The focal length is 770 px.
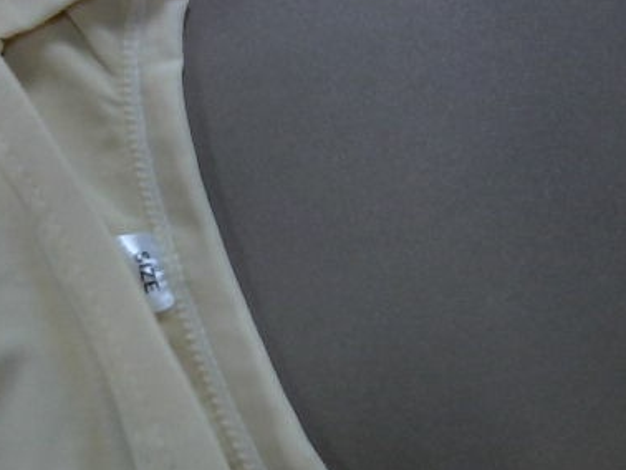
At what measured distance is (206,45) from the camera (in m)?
0.20

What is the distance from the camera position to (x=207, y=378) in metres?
0.18

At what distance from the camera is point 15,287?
0.18m

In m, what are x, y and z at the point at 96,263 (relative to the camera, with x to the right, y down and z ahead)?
(-0.051, 0.007, 0.177)

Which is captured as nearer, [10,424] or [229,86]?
[10,424]

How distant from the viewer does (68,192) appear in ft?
0.59

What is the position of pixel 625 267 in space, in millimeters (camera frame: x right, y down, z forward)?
(72, 8, 182)

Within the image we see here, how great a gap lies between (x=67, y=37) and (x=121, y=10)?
0.02 meters

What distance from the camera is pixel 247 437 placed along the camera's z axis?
17.1 cm

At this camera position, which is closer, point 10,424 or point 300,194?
point 10,424

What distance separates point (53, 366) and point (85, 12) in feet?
0.31

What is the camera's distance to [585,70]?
197 mm

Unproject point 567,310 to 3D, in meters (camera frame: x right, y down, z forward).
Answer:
(0.059, 0.017, 0.180)

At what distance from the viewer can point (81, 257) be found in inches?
6.98

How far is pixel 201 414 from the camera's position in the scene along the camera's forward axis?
6.58 inches

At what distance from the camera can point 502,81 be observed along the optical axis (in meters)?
0.20

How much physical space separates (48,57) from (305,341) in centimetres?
10.3

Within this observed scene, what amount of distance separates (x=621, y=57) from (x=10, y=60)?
159mm

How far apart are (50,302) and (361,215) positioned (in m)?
0.08

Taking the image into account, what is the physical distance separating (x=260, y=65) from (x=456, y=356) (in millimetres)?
89
